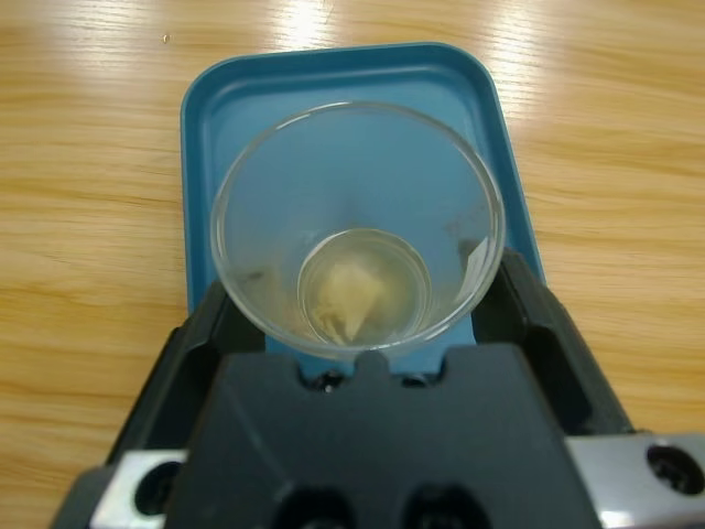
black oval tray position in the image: no black oval tray in this image
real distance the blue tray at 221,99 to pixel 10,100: 129 mm
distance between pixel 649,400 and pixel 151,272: 260 mm
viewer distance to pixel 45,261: 163 mm
